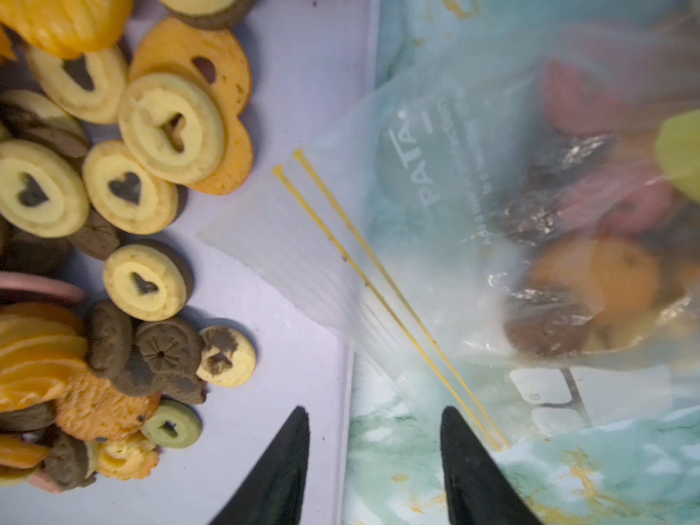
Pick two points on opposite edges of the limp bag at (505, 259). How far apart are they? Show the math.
Real size ≈ 18.0 cm
Opposite edges: (461, 45), (543, 437)
Size in the image = √((543 - 461)² + (437 - 45)²) = 400 px
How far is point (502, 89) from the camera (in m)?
0.100
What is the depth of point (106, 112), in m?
0.095
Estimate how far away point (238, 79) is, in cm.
8.9
